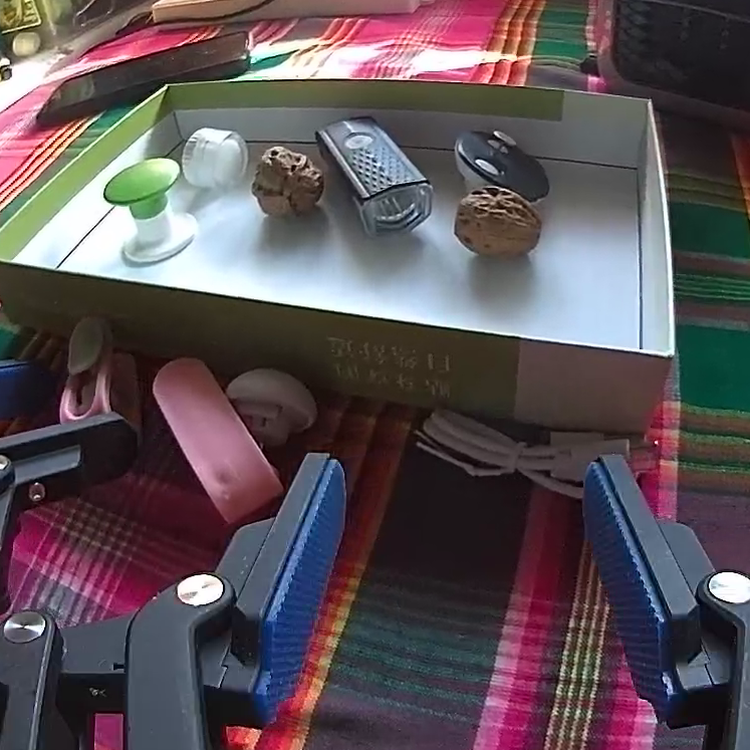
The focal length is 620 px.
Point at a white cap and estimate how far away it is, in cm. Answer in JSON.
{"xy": [273, 399], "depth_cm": 15.7}
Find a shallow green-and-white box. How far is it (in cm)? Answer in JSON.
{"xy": [594, 378], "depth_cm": 15.1}
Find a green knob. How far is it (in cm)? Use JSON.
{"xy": [141, 187], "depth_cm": 21.6}
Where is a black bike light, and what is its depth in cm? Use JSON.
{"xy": [373, 178], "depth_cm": 22.4}
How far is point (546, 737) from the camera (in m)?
0.113
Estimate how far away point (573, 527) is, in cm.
15.1
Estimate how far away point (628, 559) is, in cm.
8.7
